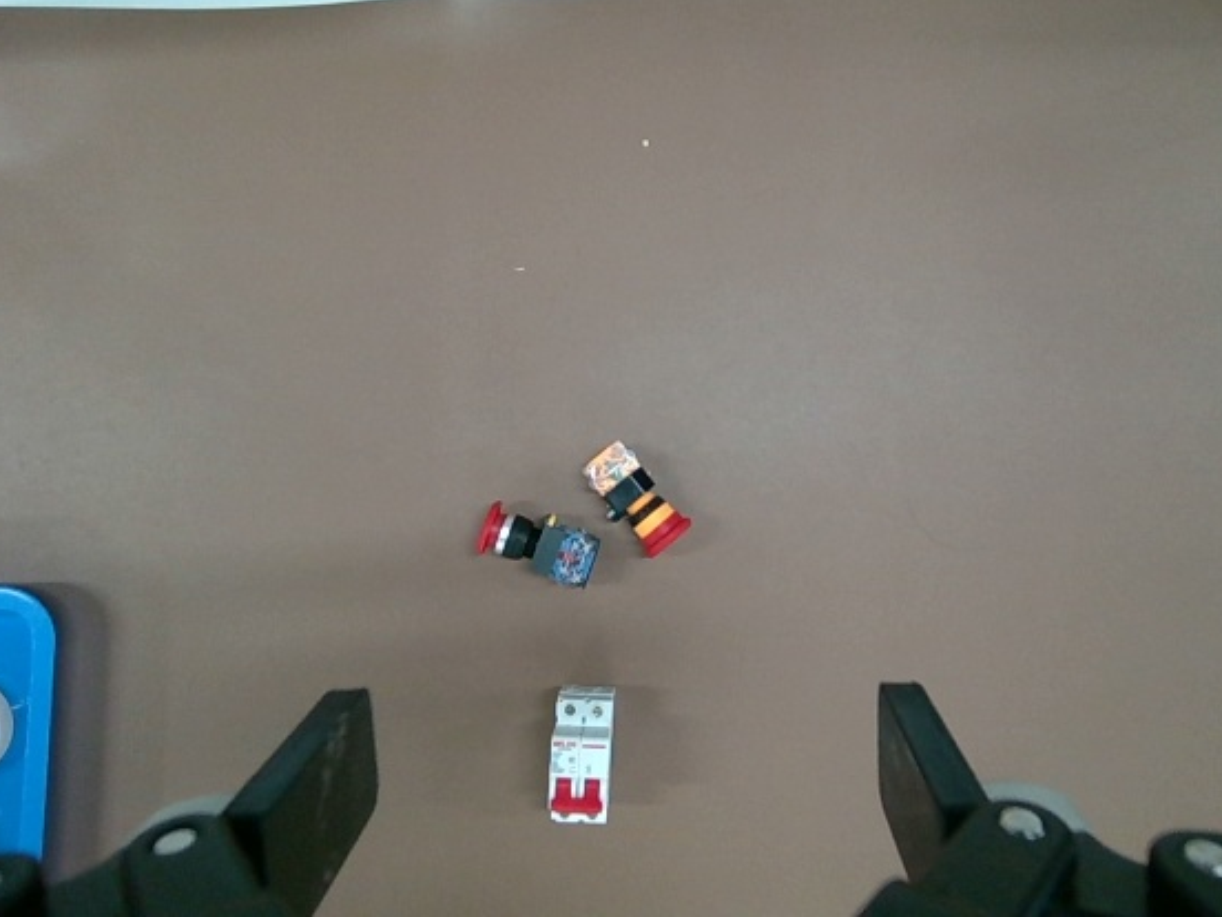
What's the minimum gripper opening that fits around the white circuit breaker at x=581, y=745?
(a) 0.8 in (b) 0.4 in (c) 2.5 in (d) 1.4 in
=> (d)
